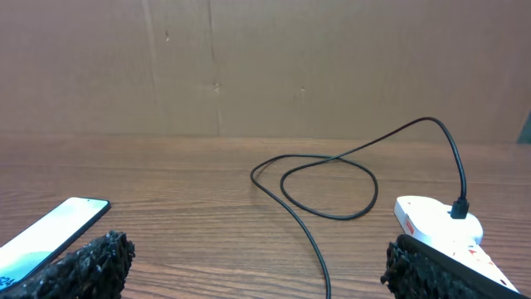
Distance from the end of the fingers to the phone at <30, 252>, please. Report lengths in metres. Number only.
0.374
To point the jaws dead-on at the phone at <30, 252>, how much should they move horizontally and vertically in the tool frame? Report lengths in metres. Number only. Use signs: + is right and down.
(-0.283, 0.177)
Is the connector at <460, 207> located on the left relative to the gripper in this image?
Nope.
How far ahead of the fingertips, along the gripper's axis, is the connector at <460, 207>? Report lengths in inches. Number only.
6.2
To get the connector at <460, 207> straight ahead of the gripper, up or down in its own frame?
down
